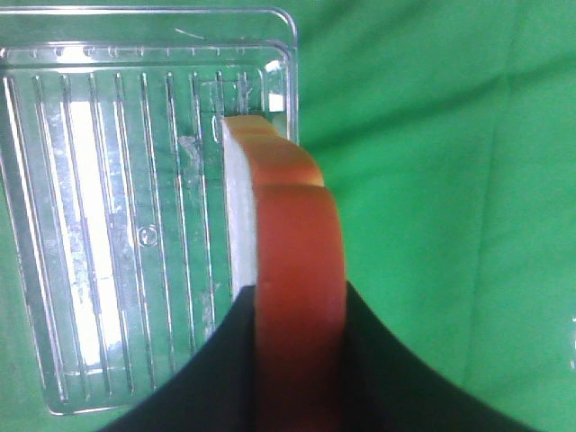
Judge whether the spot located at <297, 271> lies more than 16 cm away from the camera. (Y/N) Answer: N.
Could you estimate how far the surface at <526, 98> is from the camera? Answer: Around 24.1 cm.
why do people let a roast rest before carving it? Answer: resting helps the meat hold on to its juices when it's cut.
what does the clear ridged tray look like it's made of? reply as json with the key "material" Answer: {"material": "plastic"}
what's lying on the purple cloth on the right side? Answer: the cloth is green, not purple
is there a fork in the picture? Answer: no, there's no fork to be seen here.
